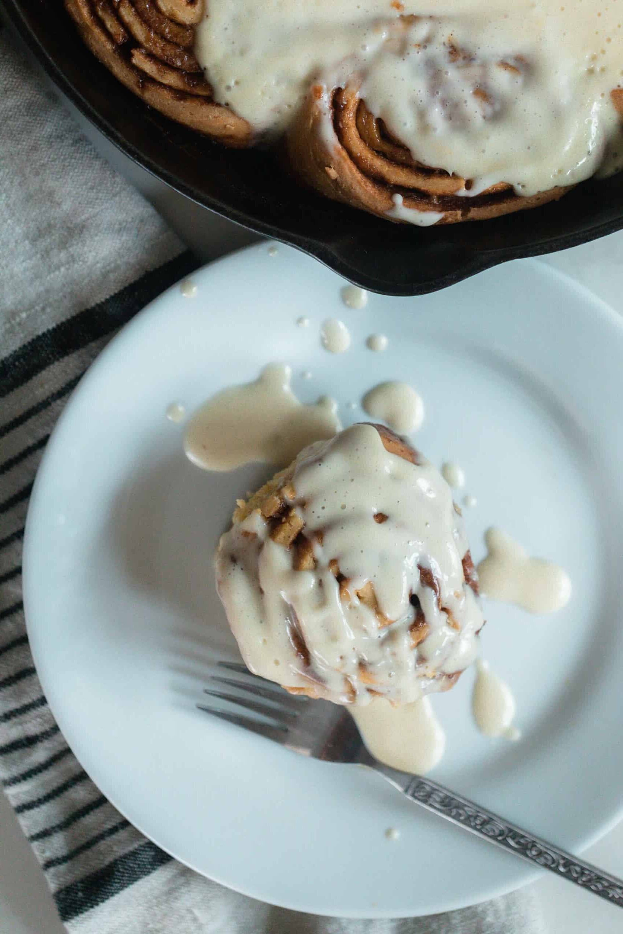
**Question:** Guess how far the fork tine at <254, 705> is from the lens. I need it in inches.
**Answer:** 17.0 inches

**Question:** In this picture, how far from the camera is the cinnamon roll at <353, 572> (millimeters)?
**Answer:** 388 millimeters

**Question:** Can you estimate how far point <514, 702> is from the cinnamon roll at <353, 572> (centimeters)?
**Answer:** 9.0 centimeters

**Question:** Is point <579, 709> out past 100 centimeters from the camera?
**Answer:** no

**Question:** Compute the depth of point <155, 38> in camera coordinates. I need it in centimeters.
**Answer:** 35.6 centimeters

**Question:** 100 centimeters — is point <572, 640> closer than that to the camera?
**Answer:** yes

